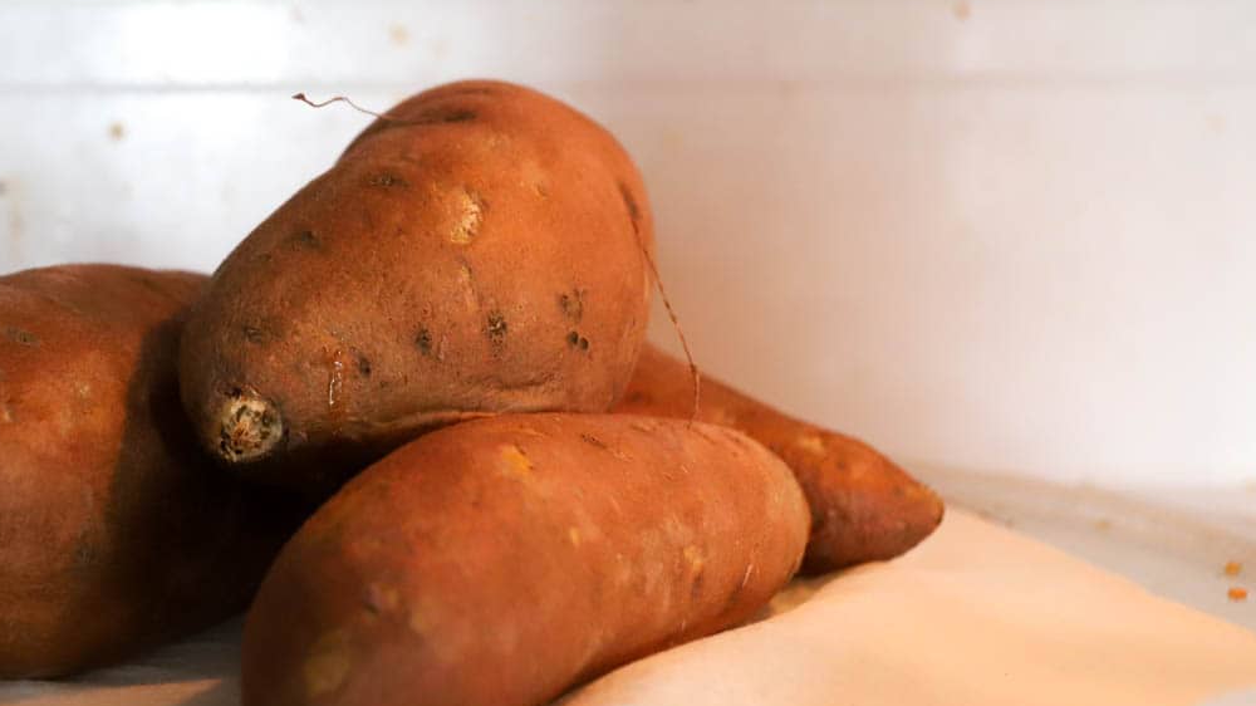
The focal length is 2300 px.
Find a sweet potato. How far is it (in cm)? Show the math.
Pixel: (508, 579)
Endpoints: (241, 681), (790, 477)
Apparent span = √((790 − 241)² + (681 − 477)²) = 586 px
Real span ≈ 9.9 cm
Depth = focal length × real span ÷ apparent span = 2300 × 9.9 ÷ 586 = 38.9 cm
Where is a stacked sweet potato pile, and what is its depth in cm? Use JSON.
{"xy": [278, 449], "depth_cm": 42.3}
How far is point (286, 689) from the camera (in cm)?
36.3
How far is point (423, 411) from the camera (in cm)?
43.5
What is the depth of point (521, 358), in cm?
44.5
